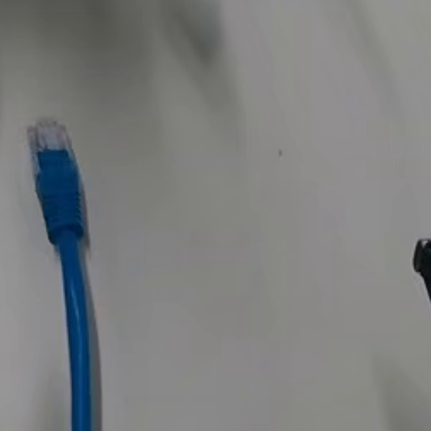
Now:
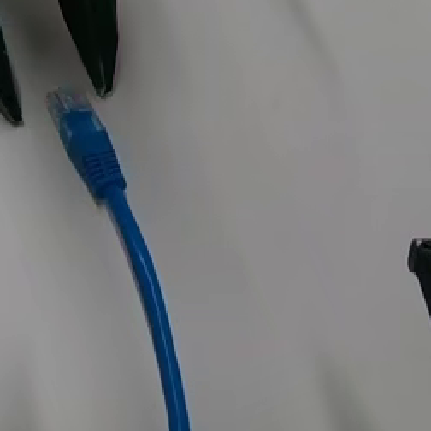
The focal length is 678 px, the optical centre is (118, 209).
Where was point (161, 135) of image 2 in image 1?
[158, 175]
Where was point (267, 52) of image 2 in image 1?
[301, 89]
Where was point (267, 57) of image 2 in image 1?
[300, 95]
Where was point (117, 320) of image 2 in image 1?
[61, 377]
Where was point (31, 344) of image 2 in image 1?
out of view
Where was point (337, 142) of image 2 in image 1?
[366, 197]
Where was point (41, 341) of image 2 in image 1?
out of view
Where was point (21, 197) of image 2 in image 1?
out of view
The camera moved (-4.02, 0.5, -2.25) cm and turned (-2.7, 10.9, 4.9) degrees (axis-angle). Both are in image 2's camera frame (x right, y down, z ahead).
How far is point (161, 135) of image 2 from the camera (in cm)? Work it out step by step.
Same point in image 1: (158, 175)
Lens distortion: small
Without the rotation = (158, 175) rotated by (2.7, -10.9, -4.9) degrees = (24, 145)
Parallax in x = 24 - 161 = -137 px
Pixels from centre = 24 - 118 = -94 px
Depth = (focal length · move right - pixels from centre · move ahead) / parallax = (678 · (-4.02) - (-94) · (-2.25)) / (-137) = (-2725.56 - 211.5) / (-137) = -2937.06 / (-137) = 21.4 cm
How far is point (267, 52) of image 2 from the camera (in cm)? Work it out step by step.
Same point in image 1: (301, 89)
Lens distortion: small
Without the rotation = (301, 89) rotated by (2.7, -10.9, -4.9) degrees = (157, 50)
Parallax in x = 157 - 267 = -110 px
Pixels from centre = 157 - 118 = 39 px
Depth = (focal length · move right - pixels from centre · move ahead) / parallax = (678 · (-4.02) - 39 · (-2.25)) / (-110) = (-2725.56 - (-87.75)) / (-110) = -2637.81 / (-110) = 24.0 cm
